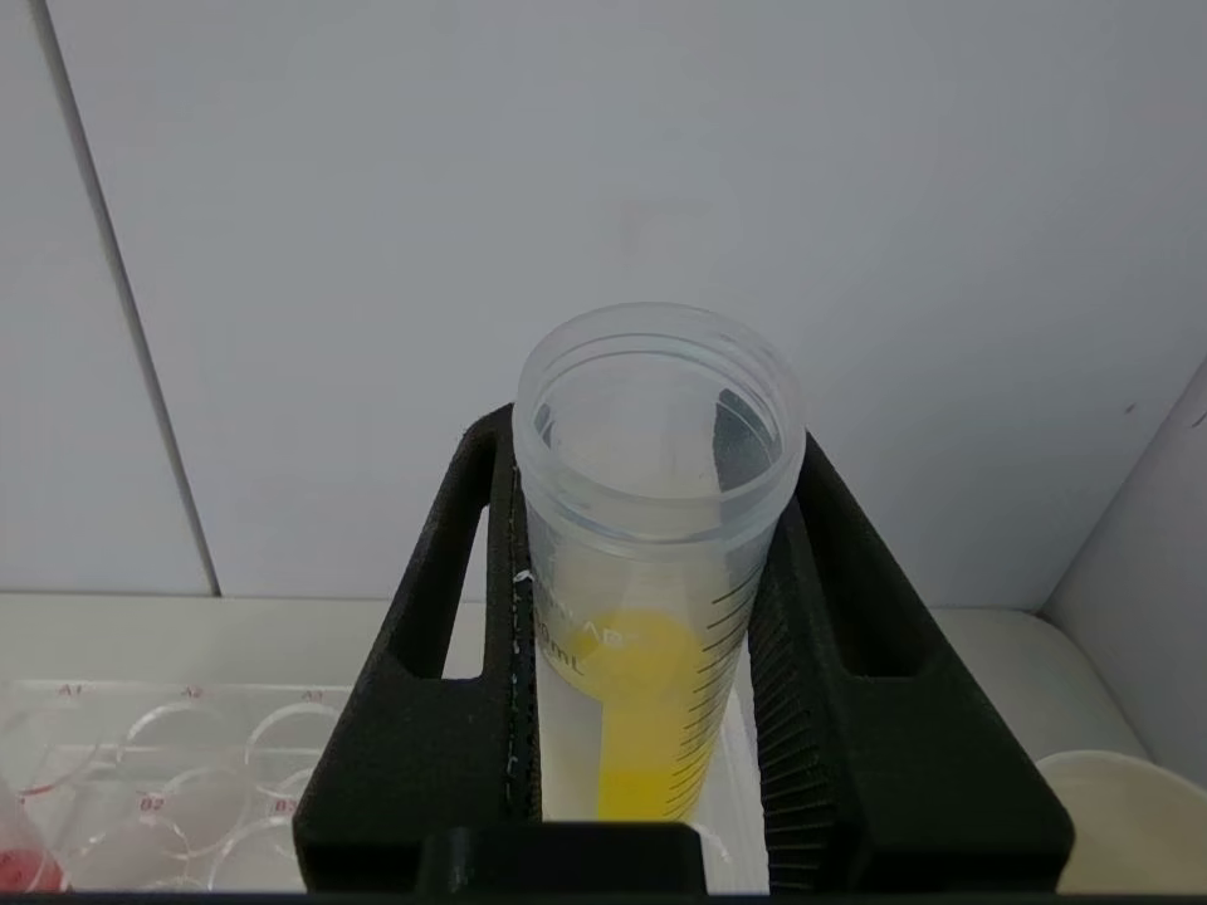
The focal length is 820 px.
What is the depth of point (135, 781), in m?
0.30
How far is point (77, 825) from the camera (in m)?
0.28
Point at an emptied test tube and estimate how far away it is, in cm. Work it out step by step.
Position in the image: (622, 601)
Edges: (531, 562), (763, 562)
Size in pixels = 763 − 531 = 232 px
True size ≈ 2.9 cm
Distance from the camera = focal length × true size / size in pixels = 820 × 2.9 / 232 = 10.2 cm
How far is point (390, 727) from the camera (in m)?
0.07
